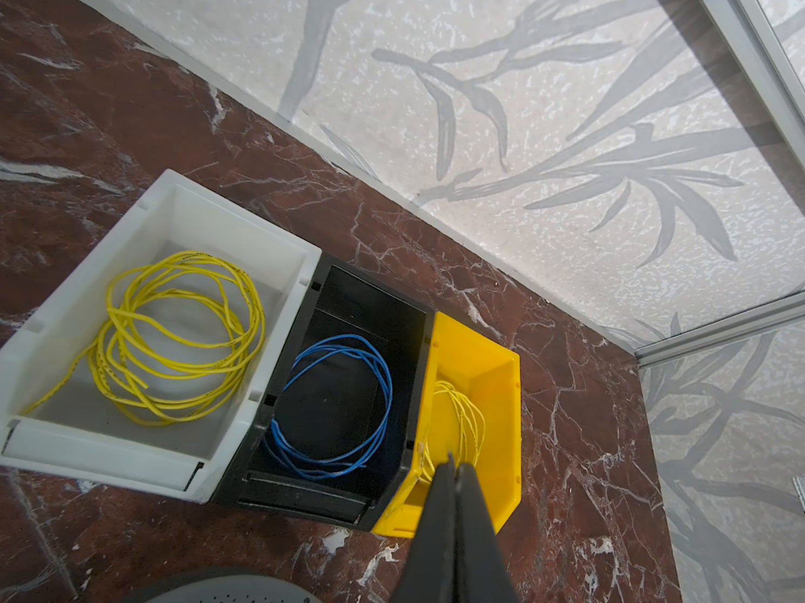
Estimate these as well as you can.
Q: Quick check: width of the black plastic bin near column 329, row 411, in cm?
A: 11.9 cm
Q: What distance is there between the yellow bin near column 469, row 359 and the white bin near column 75, row 438, in cm?
A: 31.1 cm
Q: between the black plastic bin near column 329, row 411 and the white bin near column 75, row 438 which is further from camera
A: the black plastic bin
Q: The yellow bin near column 469, row 359 — depth, in cm?
A: 41.2 cm
